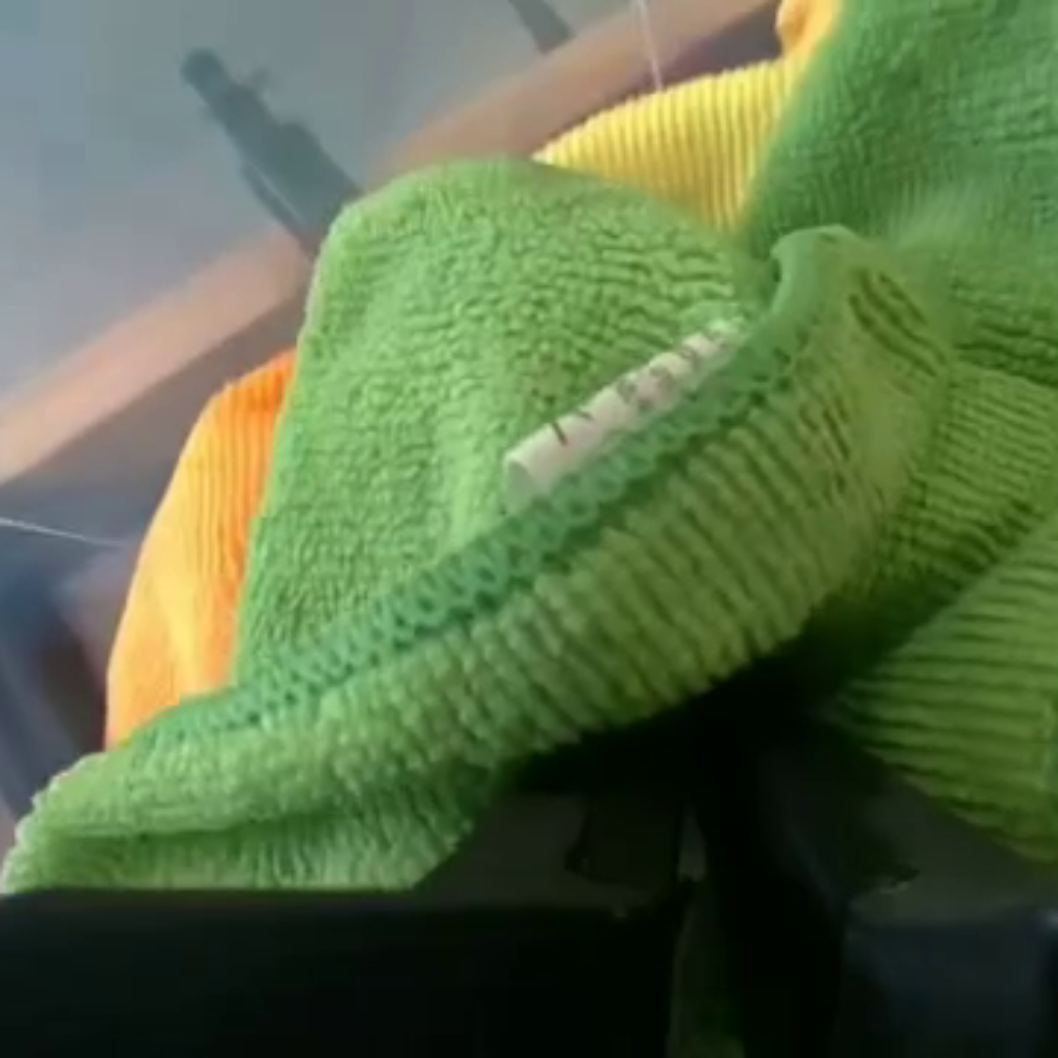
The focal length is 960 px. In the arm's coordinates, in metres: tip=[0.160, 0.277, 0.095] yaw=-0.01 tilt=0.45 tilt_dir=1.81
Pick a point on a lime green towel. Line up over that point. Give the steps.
Lime green towel: at (780, 504)
Going straight down, the gripper lands at: (712, 660)
Error right in the picture ≈ 0.008 m
Error up in the picture ≈ 0.019 m
Picture right, in the arm's axes = (cos(yaw), sin(yaw)) = (cos(-0.01), sin(-0.01)) = (1.000, -0.010)
Picture up, in the arm's axes = (-sin(yaw), cos(yaw)) = (0.010, 1.000)
Move = error right × picture right + error up × picture up = 0.008 × (1.000, -0.010) + 0.019 × (0.010, 1.000) = (0.008, 0.019) m
Target = tip + move = (0.160, 0.277) + (0.008, 0.019) = (0.168, 0.296) m
Distance to move = √(0.008² + 0.019²) = 0.021 m
Already lined up (within 0.02 m)? 0.021 ≥ 0.02, so no
